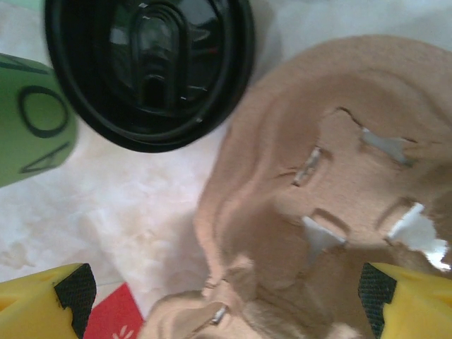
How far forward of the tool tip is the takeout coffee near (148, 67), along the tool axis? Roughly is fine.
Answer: The takeout coffee near (148, 67): 7 centimetres.
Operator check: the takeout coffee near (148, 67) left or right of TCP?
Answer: Left.
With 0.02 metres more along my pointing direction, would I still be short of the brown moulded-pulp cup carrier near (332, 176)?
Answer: Yes.
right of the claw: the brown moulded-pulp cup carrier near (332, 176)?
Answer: Yes.
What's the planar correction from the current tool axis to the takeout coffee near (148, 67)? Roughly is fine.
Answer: It's 4 centimetres left and 6 centimetres up in the gripper's frame.
